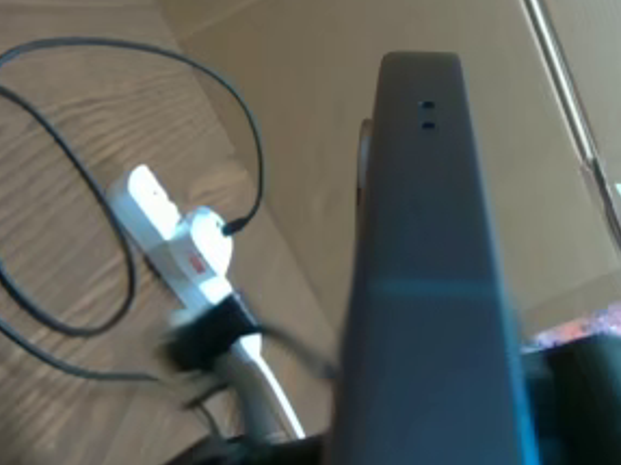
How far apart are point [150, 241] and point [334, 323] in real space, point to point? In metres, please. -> 0.509 metres
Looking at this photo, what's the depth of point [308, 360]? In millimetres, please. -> 888 millimetres
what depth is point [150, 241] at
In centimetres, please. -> 60.0 centimetres
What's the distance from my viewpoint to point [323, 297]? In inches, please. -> 41.6 inches
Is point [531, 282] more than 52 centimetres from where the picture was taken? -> yes
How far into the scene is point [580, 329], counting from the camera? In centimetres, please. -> 103.5 centimetres
